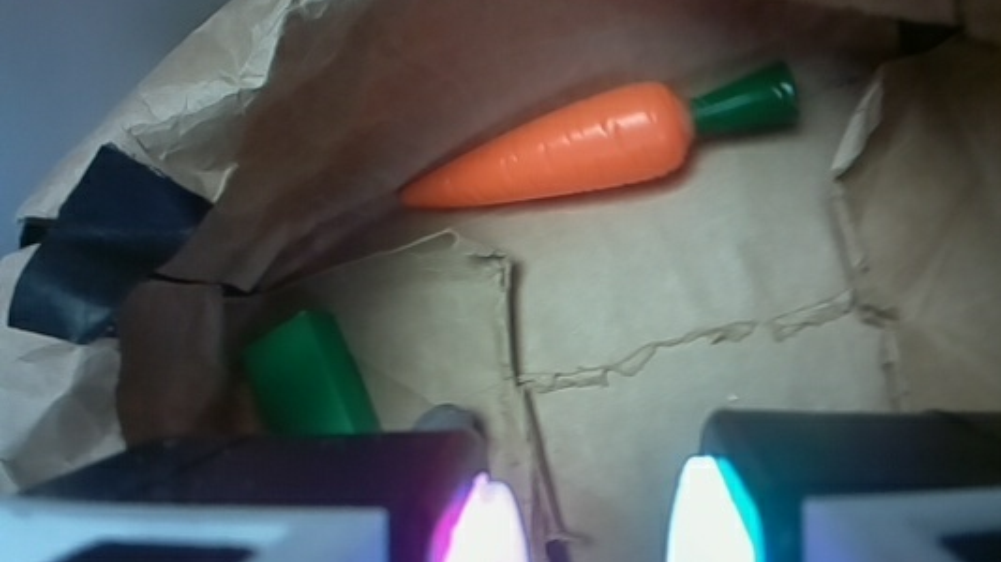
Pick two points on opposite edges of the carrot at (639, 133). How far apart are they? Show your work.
True size ≈ 12.3 cm
Opposite edges: (422, 177), (797, 102)
Size in the image = √((797 - 422)² + (177 - 102)²) = 382 px
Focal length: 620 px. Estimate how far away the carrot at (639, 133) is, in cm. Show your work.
Distance from the camera = focal length · true size / size in the image = 620 · 12.3 / 382 = 20.0 cm
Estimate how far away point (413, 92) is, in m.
0.188
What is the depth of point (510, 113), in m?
0.202
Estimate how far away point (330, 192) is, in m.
0.205
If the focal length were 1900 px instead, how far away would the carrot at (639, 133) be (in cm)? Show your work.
Distance from the camera = focal length · true size / size in the image = 1900 · 12.3 / 382 = 61.2 cm
